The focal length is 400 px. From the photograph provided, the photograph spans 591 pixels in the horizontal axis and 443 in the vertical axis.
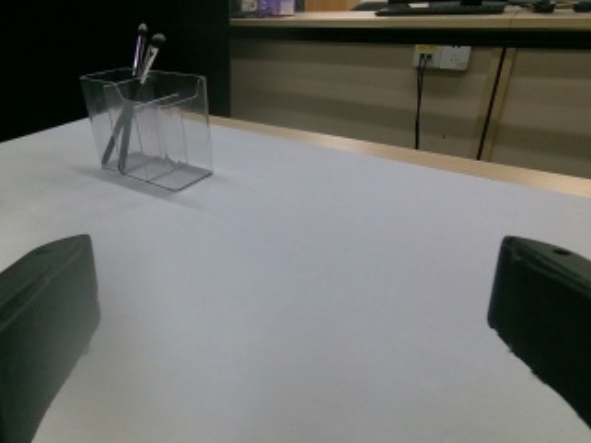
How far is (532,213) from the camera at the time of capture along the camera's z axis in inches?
13.76

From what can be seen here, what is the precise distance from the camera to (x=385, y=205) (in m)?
0.360

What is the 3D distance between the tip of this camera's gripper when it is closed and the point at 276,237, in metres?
0.202

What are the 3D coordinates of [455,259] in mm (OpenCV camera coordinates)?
(110, 26, 291)

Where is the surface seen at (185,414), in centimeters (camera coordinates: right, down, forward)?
(-5.1, 8.9, 18.1)

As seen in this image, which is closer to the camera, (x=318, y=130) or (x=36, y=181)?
(x=36, y=181)

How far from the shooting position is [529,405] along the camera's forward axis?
19.1cm

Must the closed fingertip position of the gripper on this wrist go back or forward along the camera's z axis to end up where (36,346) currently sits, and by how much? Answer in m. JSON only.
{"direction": "back", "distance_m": 0.051}

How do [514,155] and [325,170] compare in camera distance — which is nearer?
[325,170]

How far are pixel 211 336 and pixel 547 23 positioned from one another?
52.32 inches

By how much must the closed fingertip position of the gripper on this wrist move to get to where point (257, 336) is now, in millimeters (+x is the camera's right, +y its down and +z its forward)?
(-19, 58, 111)

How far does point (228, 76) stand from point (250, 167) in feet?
3.597

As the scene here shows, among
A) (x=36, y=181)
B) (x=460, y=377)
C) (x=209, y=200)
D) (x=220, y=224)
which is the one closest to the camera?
(x=460, y=377)

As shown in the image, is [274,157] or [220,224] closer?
[220,224]

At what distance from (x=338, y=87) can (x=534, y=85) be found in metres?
0.638

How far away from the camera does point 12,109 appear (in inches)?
30.79

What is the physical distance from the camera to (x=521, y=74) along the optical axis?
1.315 metres

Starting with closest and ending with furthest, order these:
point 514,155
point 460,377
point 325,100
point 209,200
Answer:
point 460,377, point 209,200, point 514,155, point 325,100

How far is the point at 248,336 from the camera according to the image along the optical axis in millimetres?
223

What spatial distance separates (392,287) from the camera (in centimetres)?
26.3

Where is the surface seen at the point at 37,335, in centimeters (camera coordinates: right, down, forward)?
(-4.2, 1.9, 6.2)

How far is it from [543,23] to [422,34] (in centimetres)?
38.9

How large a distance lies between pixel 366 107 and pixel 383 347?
4.765 feet

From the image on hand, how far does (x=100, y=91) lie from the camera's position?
0.375 meters

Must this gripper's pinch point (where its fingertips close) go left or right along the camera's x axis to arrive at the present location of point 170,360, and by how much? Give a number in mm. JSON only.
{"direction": "left", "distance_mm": 64}

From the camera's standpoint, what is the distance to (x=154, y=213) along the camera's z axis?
34.6 centimetres

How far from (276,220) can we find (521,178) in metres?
0.294
